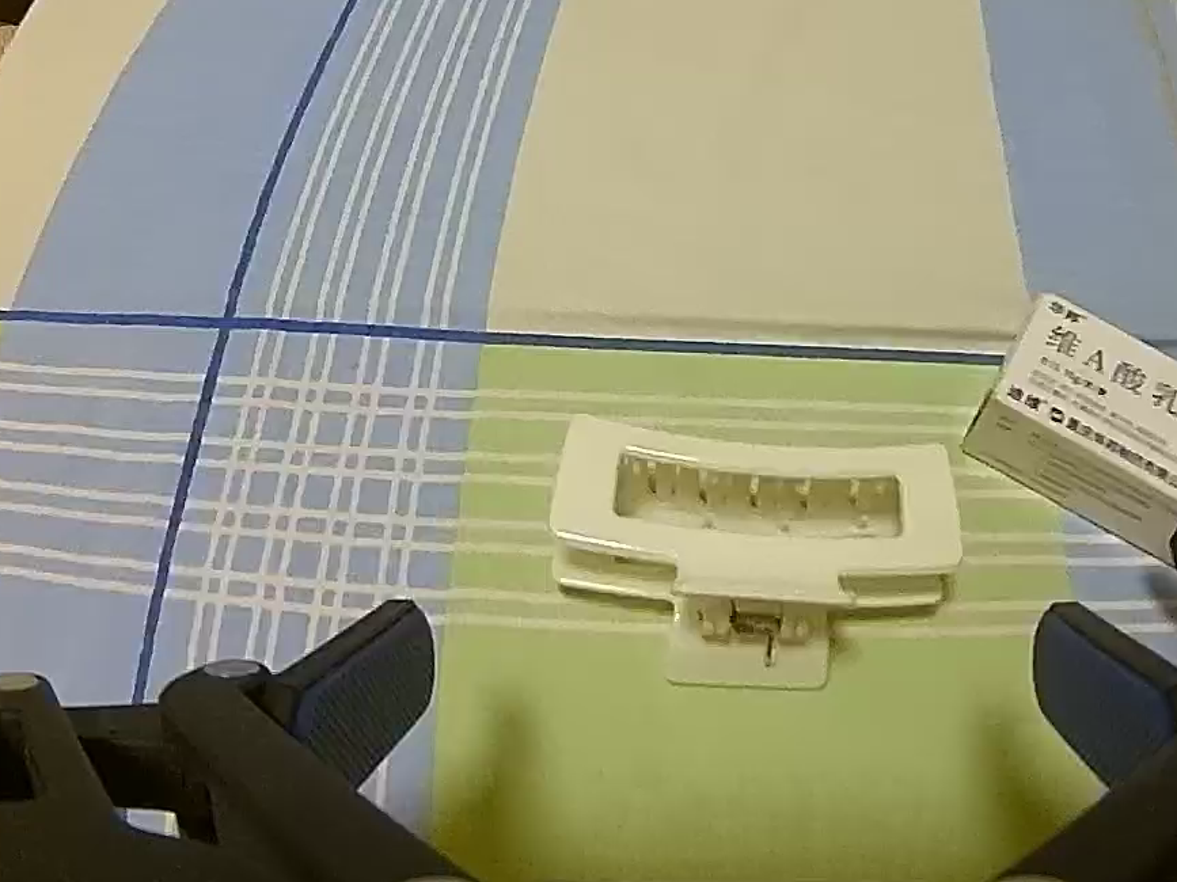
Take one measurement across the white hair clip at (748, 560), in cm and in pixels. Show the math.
True span ≈ 8.3 cm
Endpoints: (555, 545), (955, 577)
Span in the image = √((955 − 555)² + (577 − 545)²) = 401 px
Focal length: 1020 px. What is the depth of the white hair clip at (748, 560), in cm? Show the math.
Distance = focal length × true span ÷ span in the image = 1020 × 8.3 ÷ 401 = 21.1 cm
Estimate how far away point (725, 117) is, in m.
0.299
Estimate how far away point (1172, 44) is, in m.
0.344
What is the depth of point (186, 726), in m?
0.080
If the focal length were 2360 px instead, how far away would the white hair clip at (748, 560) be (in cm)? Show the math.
Distance = focal length × true span ÷ span in the image = 2360 × 8.3 ÷ 401 = 48.8 cm
